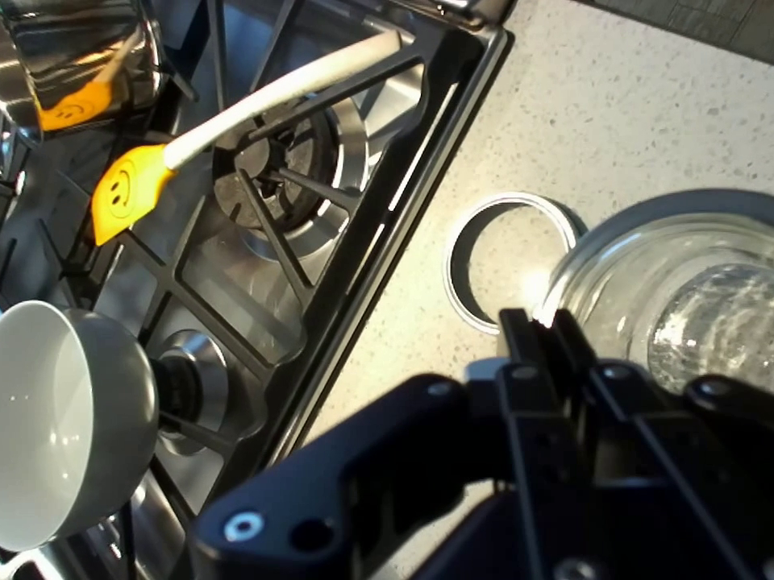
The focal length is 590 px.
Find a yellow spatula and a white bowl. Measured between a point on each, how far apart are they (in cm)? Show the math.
Yellow spatula: pixel (132, 194), depth ≈ 48.5 cm
White bowl: pixel (128, 403), depth ≈ 42.1 cm
Offset across the image ≈ 16.2 cm
Depth offset = 48.5 − 42.1 = 6.4 cm
Total distance = √(offset across the image² + depth offset²) = √(16.2² + 6.4²) = 17.4 cm
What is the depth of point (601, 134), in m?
0.34
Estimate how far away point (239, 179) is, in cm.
43.9
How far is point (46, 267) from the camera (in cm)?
59.9
